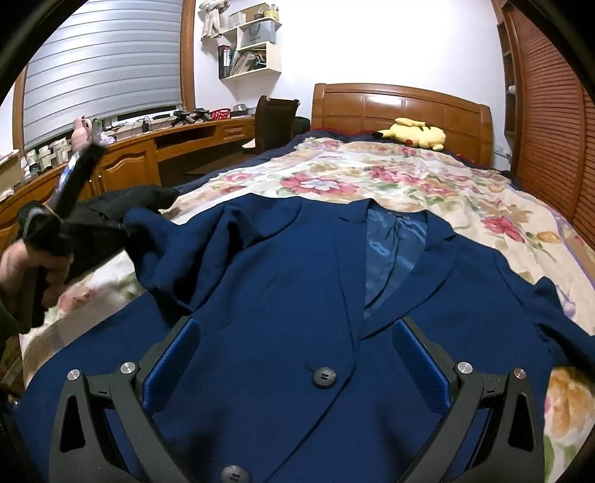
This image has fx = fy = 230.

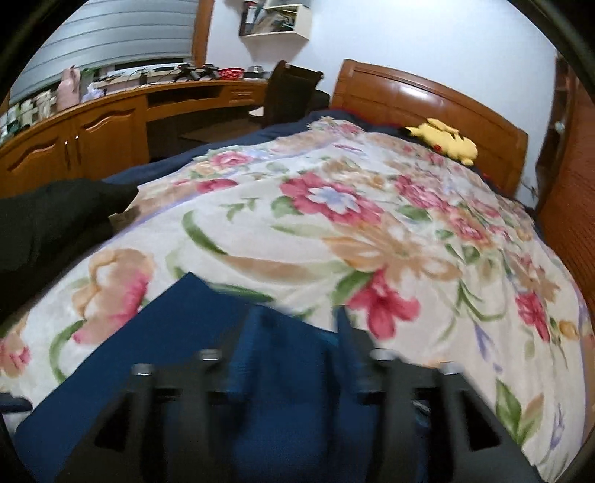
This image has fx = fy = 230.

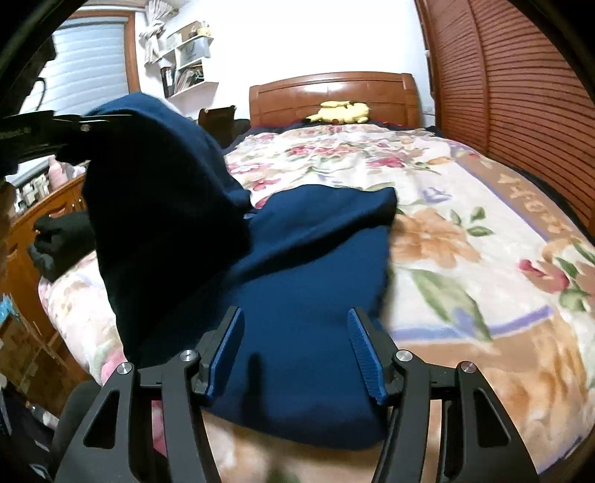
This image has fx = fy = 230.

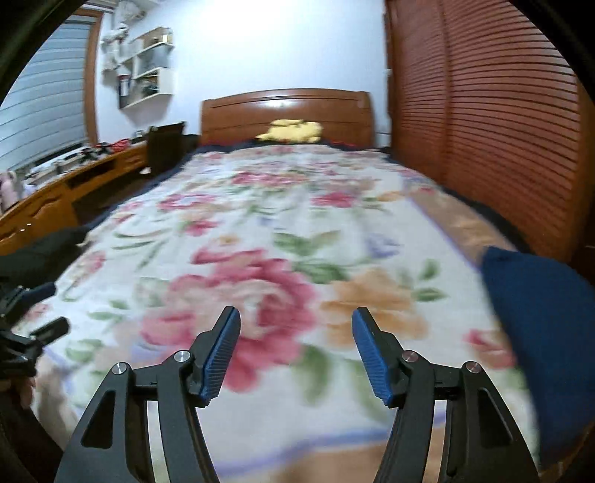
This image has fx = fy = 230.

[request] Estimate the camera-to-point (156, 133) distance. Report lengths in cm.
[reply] 103.7 cm.
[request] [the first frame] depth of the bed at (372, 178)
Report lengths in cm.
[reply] 67.9 cm.
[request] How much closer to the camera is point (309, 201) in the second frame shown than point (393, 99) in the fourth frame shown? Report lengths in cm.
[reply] 77.9 cm.
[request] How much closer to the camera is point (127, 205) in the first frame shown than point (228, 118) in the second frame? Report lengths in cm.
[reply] 86.6 cm.
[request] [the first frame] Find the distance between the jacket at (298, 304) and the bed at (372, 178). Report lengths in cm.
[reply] 58.3 cm.
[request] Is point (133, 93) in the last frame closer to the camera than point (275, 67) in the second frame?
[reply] No.
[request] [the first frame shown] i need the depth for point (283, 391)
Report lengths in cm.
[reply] 14.5 cm.
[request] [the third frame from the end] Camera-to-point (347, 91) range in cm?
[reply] 121.9 cm.
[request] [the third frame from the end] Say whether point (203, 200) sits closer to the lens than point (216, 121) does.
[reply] Yes.
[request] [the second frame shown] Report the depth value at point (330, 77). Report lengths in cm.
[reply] 128.6 cm.
